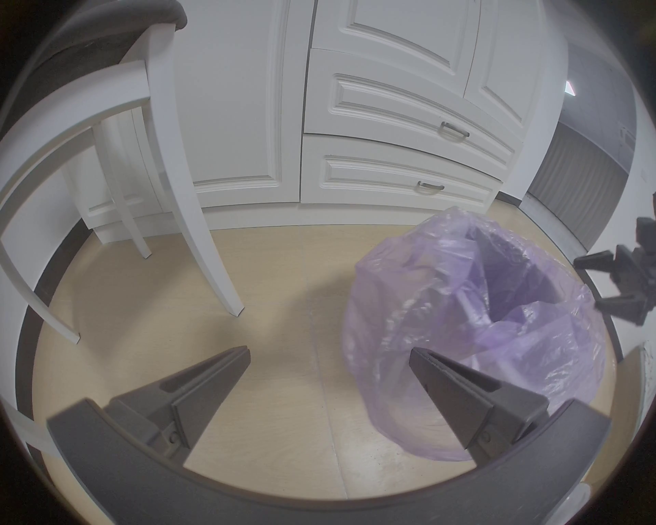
**The spot at pixel (311,313) is how far from the camera? Answer in inches. Number only.**
13.6

**Which is nearest the camera out of the spot at pixel (312,124) and the spot at pixel (320,175)?**
spot at pixel (312,124)

**What's the range from the camera to the spot at pixel (234,327)? Answer in inches. Number only.**
11.9

**Need depth of the spot at pixel (332,141) from the camera. Answer in inches. Number only.**
14.1

**From this vantage point, how far off is the spot at pixel (298,271)? Answer in inches. Number only.**
16.4

**Say the depth of the spot at pixel (253,138). Answer in inches. Number only.**
12.6

**How far is the spot at pixel (311,313) from the spot at pixel (234,327)? Answer in inches. Number only.**
6.0

